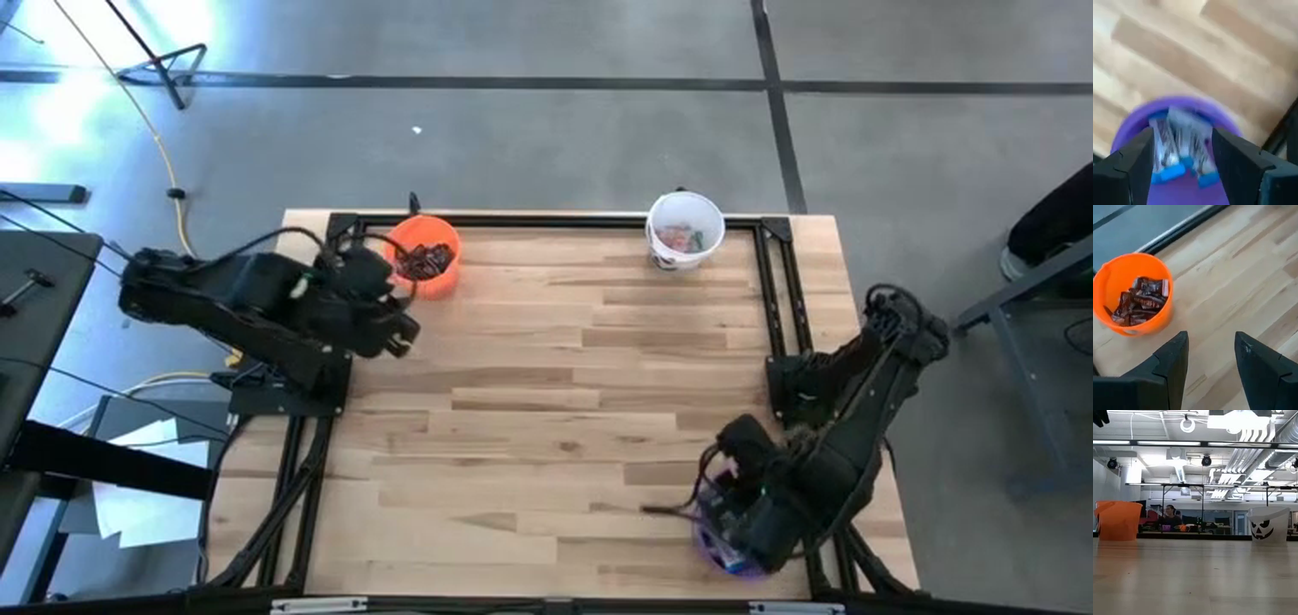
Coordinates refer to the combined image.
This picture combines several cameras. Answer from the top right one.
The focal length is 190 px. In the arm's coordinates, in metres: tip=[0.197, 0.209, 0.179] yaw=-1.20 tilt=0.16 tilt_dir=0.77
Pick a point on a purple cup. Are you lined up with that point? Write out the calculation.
Purple cup: pixel (1176, 105)
Spot straight below the gripper: (1184, 104)
Error right in the picture ≈ -0.008 m
Error up in the picture ≈ -0.001 m
Picture right, in the arm's axes = (cos(yaw), sin(yaw)) = (cos(-1.20), sin(-1.20)) = (0.362, -0.932)
Picture up, in the arm's axes = (-sin(yaw), cos(yaw)) = (0.932, 0.362)
Move = error right × picture right + error up × picture up = -0.008 × (0.362, -0.932) + (-0.001) × (0.932, 0.362) = (-0.004, 0.007) m
New position = tip + move = (0.197, 0.209) + (-0.004, 0.007) = (0.193, 0.216) m
Length of the move = √((-0.004)² + 0.007²) = 0.008 m
Lined up (within 0.02 m)? 0.008 < 0.02, so yes
